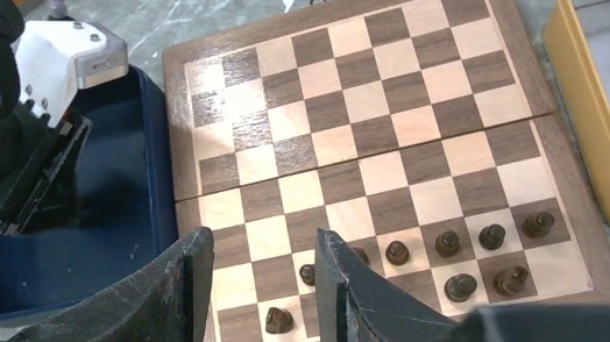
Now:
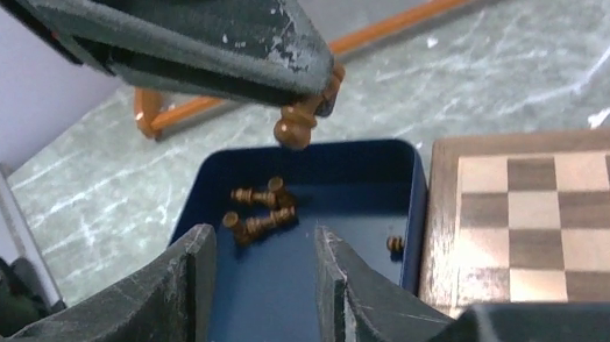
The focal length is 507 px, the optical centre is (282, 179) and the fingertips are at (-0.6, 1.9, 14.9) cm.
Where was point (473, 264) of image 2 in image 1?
[208, 156]
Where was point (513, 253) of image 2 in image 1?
[236, 138]
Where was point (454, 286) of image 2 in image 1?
[196, 178]
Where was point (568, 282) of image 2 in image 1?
[276, 152]
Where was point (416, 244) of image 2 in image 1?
[160, 151]
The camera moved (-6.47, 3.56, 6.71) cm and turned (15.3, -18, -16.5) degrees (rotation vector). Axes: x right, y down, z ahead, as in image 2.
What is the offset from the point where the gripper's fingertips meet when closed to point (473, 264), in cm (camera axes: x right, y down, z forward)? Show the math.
In image 1: (208, 156)
Lens distortion: small
With the camera's turn undone = (208, 156) rotated by (-15.3, 18, 16.5) degrees = (357, 295)
Parallax in x = 357 - 473 = -116 px
Pixels from centre = 357 - 282 = 75 px
Depth = (focal length · move right - pixels from centre · move ahead) / parallax = (507 · (-6.47) - 75 · 6.71) / (-116) = (-3280.29 - 503.25) / (-116) = -3783.54 / (-116) = 32.6 cm
Right of the camera = (x - centre x) · depth / focal length = (473 - 282) · 32.6 / 507 = 12.3 cm
Down from the camera = (y - centre y) · depth / focal length = (264 - 179) · 32.6 / 507 = 5.5 cm
Offset = (right, down, depth) - fingertips = (12.3, 5.5, 32.6) - (-0.6, 1.9, 14.9) = (12.9, 3.6, 17.7) cm
If I closed now, would that point be between the fingertips? no
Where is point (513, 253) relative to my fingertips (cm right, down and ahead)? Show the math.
In image 1: (236, 138)
Lens distortion: small
With the camera's turn undone = (236, 138) rotated by (-15.3, 18, 16.5) degrees = (390, 286)
Parallax in x = 390 - 513 = -123 px
Pixels from centre = 390 - 282 = 108 px
Depth = (focal length · move right - pixels from centre · move ahead) / parallax = (507 · (-6.47) - 108 · 6.71) / (-123) = (-3280.29 - 724.68) / (-123) = -4004.97 / (-123) = 32.6 cm
Right of the camera = (x - centre x) · depth / focal length = (513 - 282) · 32.6 / 507 = 14.9 cm
Down from the camera = (y - centre y) · depth / focal length = (253 - 179) · 32.6 / 507 = 4.8 cm
Offset = (right, down, depth) - fingertips = (14.9, 4.8, 32.6) - (-0.6, 1.9, 14.9) = (15.5, 2.9, 17.7) cm
If I closed now, would that point be between the fingertips? no
